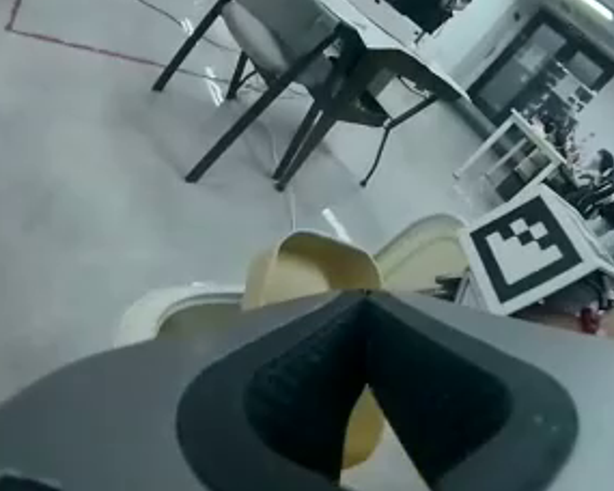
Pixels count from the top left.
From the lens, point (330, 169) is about 149.8 cm away.
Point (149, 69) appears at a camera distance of 112.5 cm.
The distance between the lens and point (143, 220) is 82.8 cm.
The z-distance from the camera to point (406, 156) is 220.8 cm.
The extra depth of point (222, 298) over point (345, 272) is 8.4 cm.
